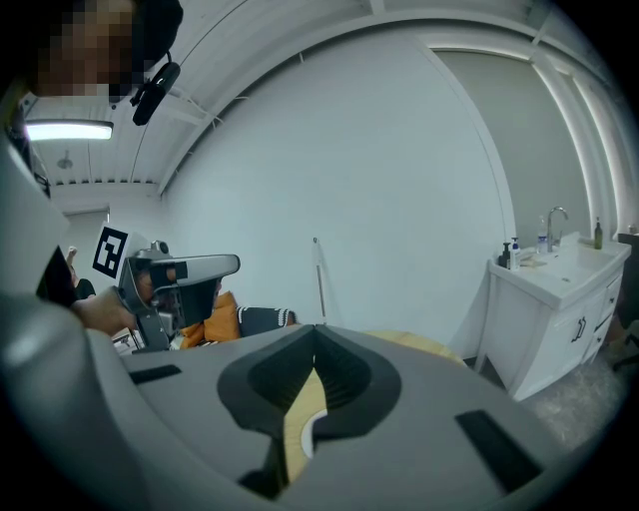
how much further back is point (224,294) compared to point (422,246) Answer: Approximately 65.0 cm.
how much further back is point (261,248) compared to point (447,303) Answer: Approximately 44.7 cm.
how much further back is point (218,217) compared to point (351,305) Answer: Approximately 38.2 cm.
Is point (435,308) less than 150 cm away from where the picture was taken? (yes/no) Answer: yes
